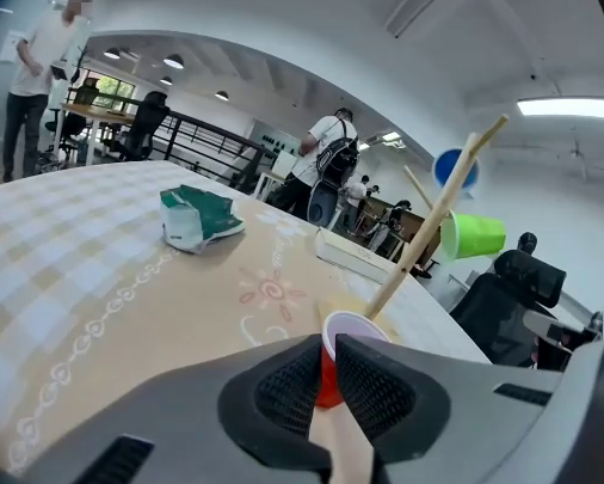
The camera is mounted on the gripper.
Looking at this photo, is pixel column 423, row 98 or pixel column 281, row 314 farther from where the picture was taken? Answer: pixel column 423, row 98
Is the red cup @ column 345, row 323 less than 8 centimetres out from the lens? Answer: no
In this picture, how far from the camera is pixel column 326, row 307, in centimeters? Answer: 27.7 centimetres
